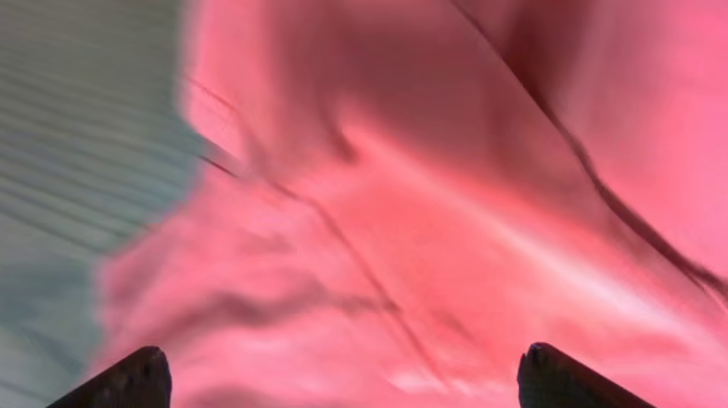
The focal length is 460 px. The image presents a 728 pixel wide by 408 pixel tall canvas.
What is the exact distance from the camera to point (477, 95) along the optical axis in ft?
0.54

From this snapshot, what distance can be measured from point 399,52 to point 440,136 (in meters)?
0.03

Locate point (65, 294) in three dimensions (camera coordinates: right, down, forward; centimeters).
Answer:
(-12.8, 3.9, 19.0)

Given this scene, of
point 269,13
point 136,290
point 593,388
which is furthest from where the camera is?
point 136,290

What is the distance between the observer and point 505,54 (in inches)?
6.50

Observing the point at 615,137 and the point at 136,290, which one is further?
the point at 136,290

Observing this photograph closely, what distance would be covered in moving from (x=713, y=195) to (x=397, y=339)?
12.9 cm

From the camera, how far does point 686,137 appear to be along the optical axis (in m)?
0.17

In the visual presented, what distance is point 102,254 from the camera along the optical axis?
0.19 metres

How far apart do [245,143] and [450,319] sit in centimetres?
10.6

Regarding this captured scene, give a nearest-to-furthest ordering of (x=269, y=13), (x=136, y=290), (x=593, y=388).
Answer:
(x=593, y=388), (x=269, y=13), (x=136, y=290)

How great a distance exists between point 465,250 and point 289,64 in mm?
96

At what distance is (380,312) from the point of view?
18.4 centimetres

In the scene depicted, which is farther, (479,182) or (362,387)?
(362,387)

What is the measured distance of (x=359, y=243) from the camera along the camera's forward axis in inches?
6.92

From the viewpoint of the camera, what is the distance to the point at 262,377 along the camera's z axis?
0.19 meters

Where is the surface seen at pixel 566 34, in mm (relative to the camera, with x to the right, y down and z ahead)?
(71, -59, 163)

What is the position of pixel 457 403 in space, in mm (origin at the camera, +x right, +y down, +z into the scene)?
(39, 84, 195)

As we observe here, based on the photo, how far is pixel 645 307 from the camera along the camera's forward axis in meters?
0.18

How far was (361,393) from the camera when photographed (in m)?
0.19

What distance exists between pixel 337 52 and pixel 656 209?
13.1 centimetres

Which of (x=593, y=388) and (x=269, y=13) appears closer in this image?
(x=593, y=388)

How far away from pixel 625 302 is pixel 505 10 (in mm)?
121
